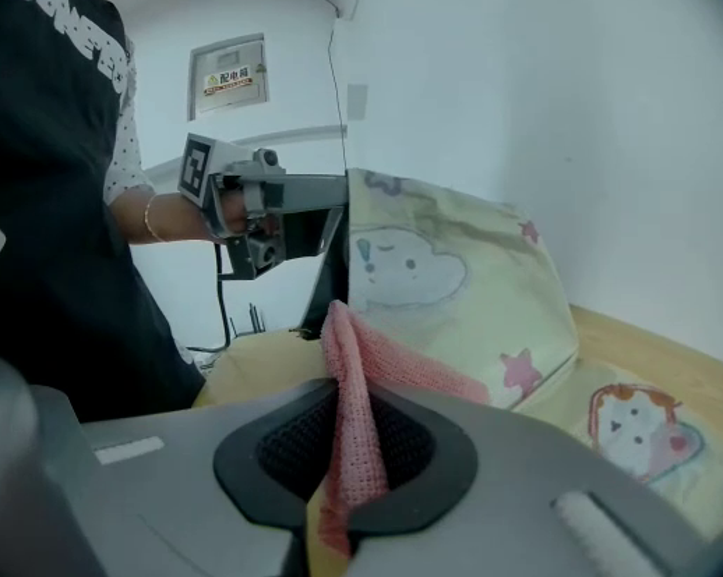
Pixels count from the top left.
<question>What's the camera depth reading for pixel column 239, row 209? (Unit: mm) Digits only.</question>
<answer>174</answer>
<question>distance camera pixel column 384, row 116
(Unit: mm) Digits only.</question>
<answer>711</answer>
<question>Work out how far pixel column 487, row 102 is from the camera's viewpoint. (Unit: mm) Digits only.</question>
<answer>323</answer>
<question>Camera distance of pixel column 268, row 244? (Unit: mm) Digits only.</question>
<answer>202</answer>
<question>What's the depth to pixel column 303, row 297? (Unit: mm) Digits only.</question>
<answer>1144</answer>
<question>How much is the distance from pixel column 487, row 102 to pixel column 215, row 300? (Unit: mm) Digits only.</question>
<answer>1417</answer>
